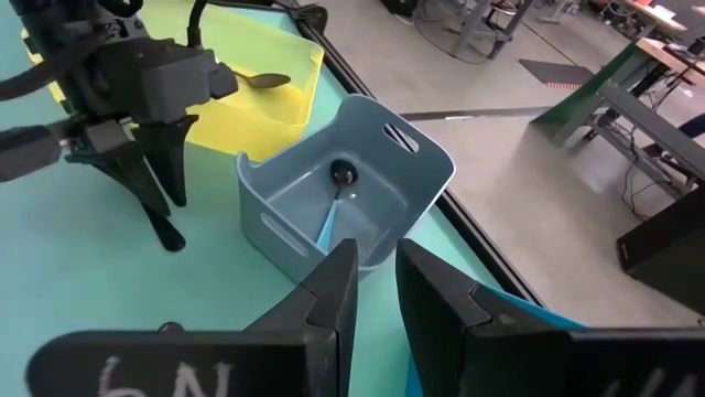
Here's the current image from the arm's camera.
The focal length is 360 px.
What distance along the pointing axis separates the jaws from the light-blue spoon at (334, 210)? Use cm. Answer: 25 centimeters
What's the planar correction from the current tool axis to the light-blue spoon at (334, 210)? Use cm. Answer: left by 3 centimeters and down by 9 centimeters
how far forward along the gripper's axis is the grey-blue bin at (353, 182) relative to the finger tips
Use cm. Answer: 29 centimeters
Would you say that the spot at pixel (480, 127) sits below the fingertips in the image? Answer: no
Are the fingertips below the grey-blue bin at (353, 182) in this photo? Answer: yes
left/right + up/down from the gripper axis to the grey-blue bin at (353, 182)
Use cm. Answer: left by 1 centimeter and down by 7 centimeters
